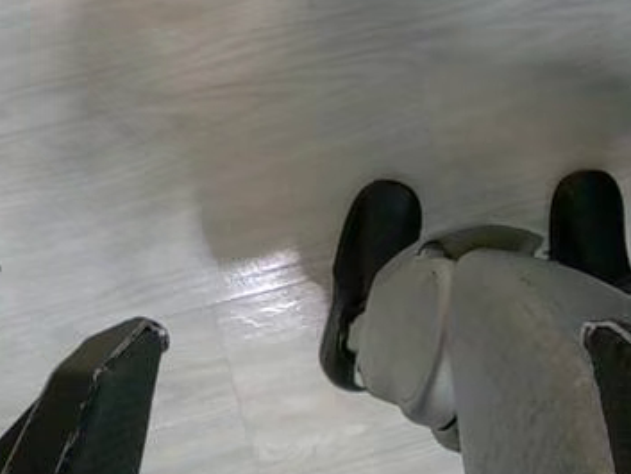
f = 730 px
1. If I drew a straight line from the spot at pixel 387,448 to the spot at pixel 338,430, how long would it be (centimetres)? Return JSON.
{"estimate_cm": 5.4}
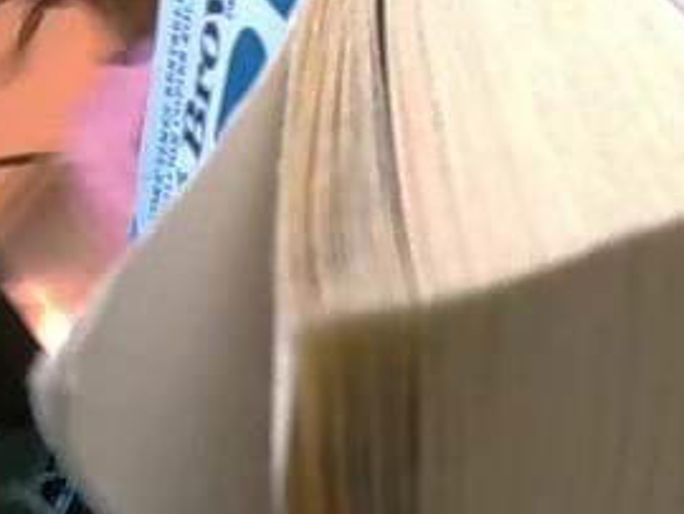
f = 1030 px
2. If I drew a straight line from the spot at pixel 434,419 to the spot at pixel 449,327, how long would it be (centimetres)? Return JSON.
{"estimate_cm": 0.5}
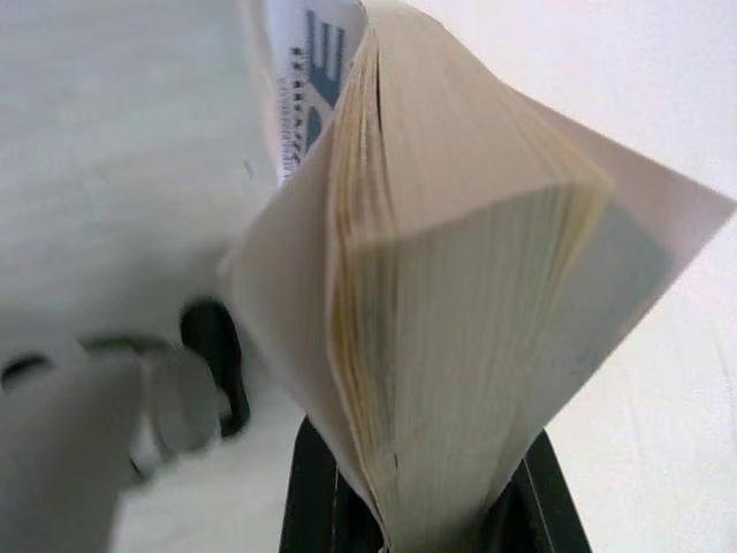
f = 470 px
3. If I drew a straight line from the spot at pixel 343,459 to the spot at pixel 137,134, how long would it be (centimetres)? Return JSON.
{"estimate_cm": 65.4}
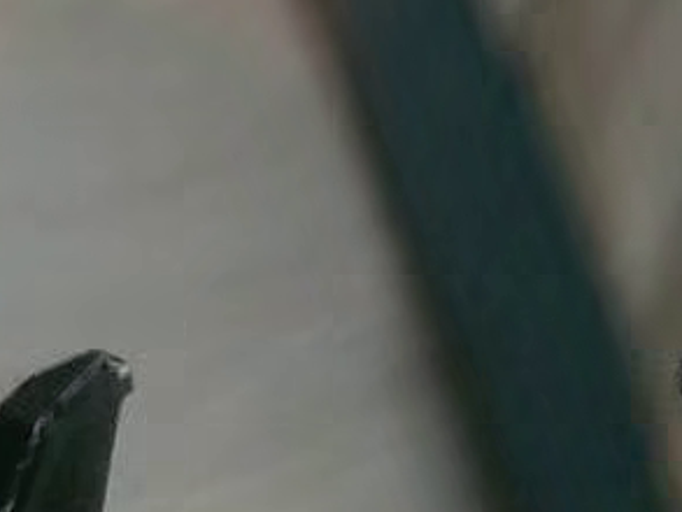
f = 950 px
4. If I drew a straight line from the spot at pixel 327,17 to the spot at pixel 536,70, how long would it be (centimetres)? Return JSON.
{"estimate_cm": 26.4}
